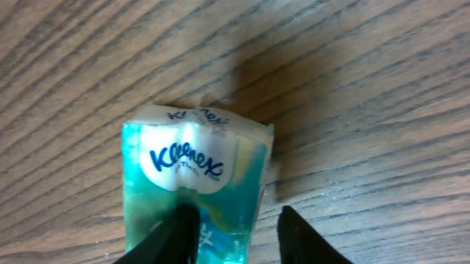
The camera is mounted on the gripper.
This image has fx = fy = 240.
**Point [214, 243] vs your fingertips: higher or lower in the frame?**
Lower.

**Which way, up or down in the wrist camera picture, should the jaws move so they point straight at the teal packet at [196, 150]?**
Up.

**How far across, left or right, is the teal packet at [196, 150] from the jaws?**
12mm left.

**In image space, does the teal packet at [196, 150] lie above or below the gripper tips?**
Above.

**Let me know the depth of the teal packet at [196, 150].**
Approximately 81mm.

